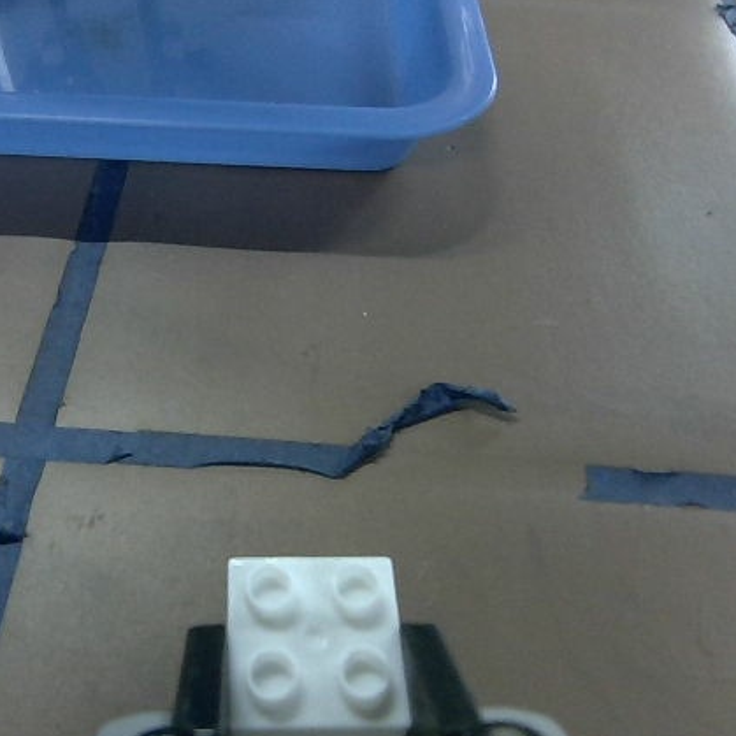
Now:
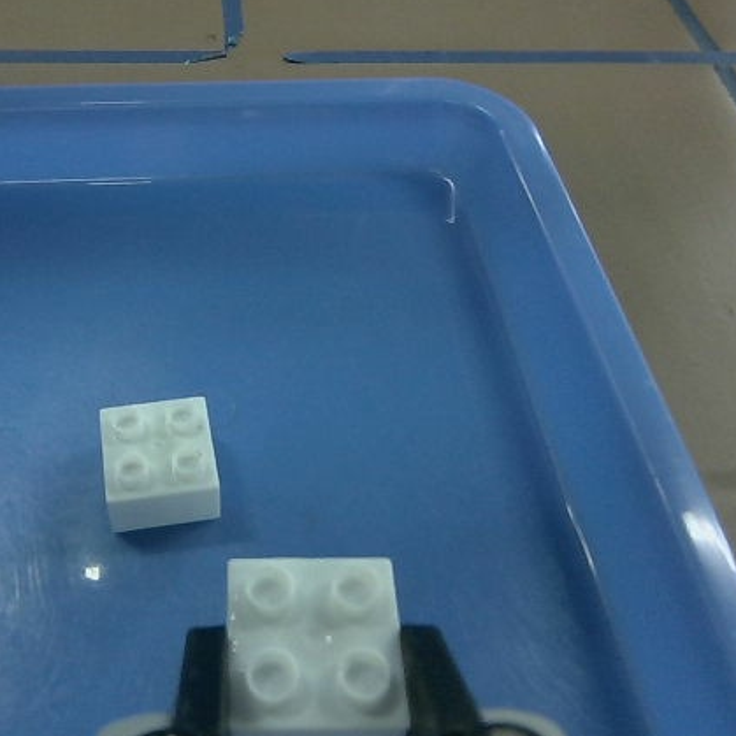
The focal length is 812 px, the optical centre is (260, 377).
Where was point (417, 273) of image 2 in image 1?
out of view
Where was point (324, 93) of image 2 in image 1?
out of view
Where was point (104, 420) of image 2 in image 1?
out of view
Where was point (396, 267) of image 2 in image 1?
out of view
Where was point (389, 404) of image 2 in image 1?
out of view
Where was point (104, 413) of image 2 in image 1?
out of view
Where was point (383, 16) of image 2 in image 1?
out of view
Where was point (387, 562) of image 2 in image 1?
moved
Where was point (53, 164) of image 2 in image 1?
out of view
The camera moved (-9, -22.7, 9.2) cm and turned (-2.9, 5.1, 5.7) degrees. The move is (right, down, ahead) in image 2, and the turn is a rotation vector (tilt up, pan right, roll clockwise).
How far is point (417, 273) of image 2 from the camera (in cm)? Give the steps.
Same point in image 1: out of view, so can't triangulate
Estimated depth ≈ 30.7 cm
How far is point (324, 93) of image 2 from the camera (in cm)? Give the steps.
Same point in image 1: out of view, so can't triangulate
Estimated depth ≈ 32.3 cm
